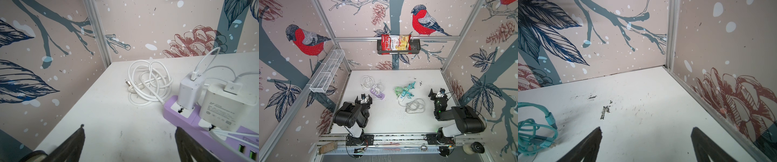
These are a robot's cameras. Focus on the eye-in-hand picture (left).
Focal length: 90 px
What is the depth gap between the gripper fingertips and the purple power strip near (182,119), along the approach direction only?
Around 5.4 cm.
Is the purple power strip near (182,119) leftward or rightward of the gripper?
Right.
